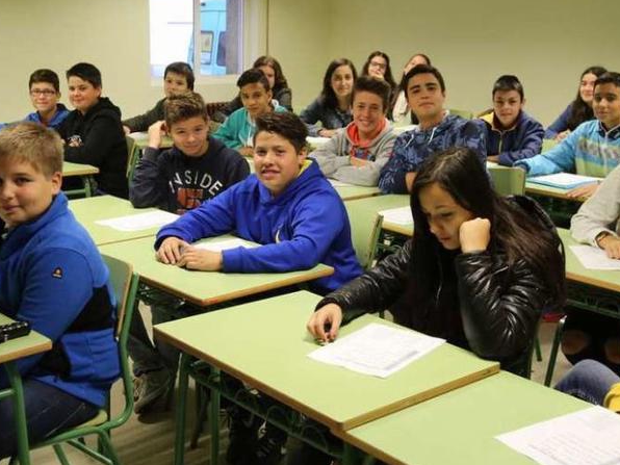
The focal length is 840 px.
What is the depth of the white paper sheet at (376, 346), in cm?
206.1
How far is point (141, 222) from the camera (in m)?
3.54
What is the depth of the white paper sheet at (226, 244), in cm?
309.4
